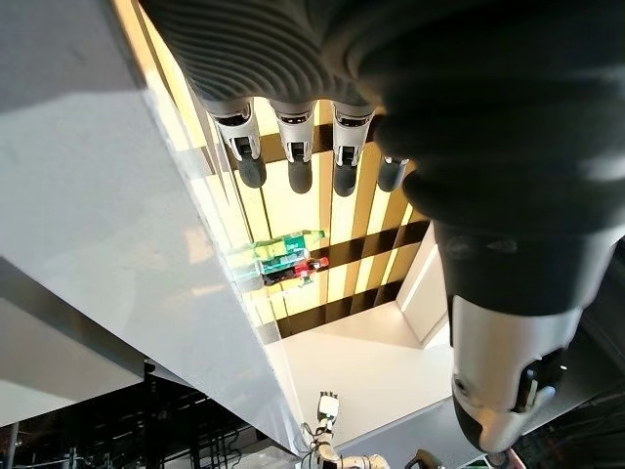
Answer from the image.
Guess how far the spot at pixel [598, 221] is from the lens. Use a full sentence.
The spot at pixel [598, 221] is at a depth of 6.0 cm.

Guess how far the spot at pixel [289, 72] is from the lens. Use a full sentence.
The spot at pixel [289, 72] is at a depth of 7.8 cm.

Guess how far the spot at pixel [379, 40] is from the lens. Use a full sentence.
The spot at pixel [379, 40] is at a depth of 5.6 cm.

